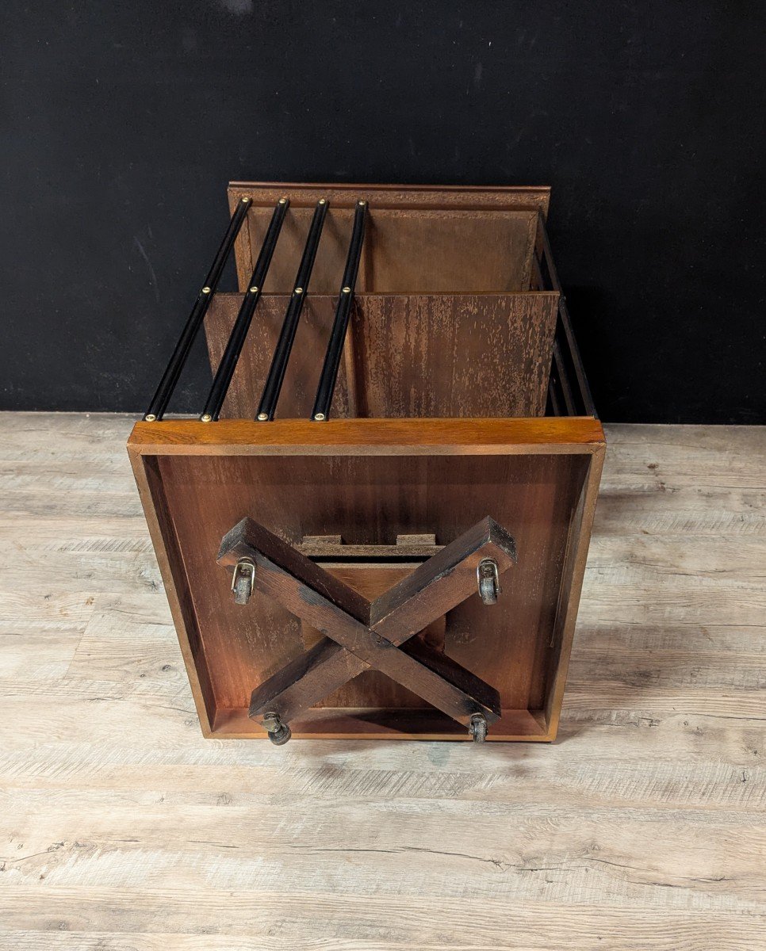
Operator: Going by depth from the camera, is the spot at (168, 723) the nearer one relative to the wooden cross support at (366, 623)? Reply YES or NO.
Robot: NO
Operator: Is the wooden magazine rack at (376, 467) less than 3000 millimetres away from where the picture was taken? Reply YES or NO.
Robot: YES
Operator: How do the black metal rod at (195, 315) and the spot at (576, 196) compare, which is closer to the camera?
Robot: The black metal rod at (195, 315) is nearer the lens.
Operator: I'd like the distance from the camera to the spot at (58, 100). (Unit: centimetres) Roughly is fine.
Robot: Depth: 168 centimetres.
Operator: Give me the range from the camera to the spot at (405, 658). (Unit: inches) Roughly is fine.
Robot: About 51 inches.
